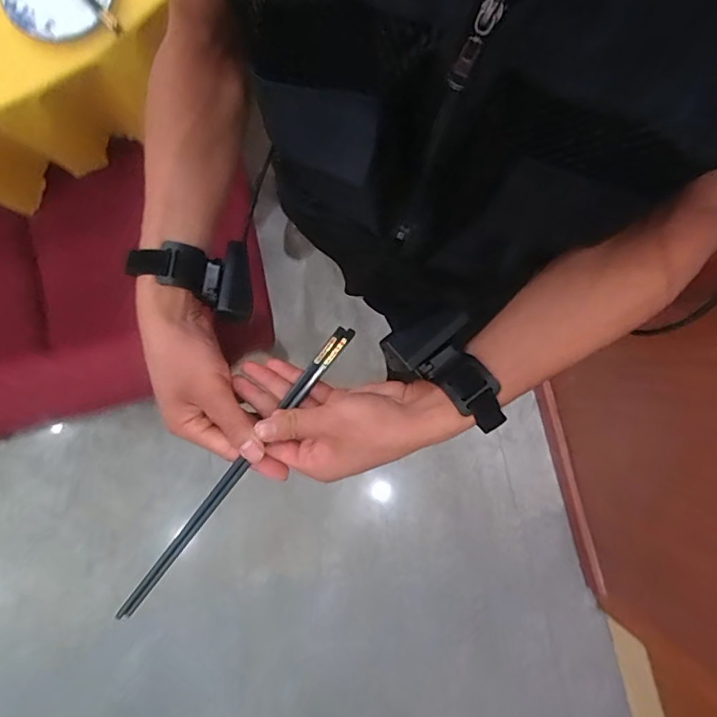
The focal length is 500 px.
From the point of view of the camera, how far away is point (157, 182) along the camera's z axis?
38.0cm

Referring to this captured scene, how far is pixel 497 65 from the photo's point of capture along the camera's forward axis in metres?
0.22

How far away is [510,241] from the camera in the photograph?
1.182 ft

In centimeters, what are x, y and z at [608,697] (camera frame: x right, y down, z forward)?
(64.0, 86.9, 140.1)

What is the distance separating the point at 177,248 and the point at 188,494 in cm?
115.5

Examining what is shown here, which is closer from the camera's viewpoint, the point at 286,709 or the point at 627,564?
the point at 627,564

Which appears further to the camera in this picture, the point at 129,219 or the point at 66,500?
the point at 66,500

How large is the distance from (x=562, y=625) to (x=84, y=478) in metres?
1.34

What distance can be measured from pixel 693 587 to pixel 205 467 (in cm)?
113.2

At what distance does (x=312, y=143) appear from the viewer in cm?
33.0

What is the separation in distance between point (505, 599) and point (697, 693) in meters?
0.41

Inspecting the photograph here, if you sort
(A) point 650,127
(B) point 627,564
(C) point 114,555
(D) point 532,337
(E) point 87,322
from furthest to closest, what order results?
(C) point 114,555 → (B) point 627,564 → (E) point 87,322 → (D) point 532,337 → (A) point 650,127

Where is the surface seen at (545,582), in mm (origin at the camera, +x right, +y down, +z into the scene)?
(490, 585, 1406)

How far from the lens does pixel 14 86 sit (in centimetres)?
106.0

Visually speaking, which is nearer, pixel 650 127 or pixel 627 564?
pixel 650 127

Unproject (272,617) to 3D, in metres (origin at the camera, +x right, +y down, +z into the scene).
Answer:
(-0.235, 0.693, 1.400)

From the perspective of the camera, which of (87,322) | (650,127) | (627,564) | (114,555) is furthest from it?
(114,555)

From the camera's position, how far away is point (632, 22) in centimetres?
19.7

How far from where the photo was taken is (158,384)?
0.38 meters

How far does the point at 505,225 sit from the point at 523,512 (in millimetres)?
1247

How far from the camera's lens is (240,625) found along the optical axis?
1.40 metres

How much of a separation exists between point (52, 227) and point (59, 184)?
0.09m

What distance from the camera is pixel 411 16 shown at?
22.3 cm
